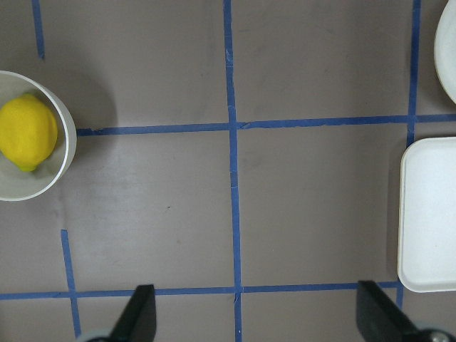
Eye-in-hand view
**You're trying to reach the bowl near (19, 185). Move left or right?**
left

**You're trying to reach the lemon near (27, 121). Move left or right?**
left

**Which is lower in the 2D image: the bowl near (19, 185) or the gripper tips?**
The gripper tips are lower in the 2D image.

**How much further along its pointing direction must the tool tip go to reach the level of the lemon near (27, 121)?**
24.1 centimeters more.

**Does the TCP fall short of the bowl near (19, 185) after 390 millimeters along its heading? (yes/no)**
No

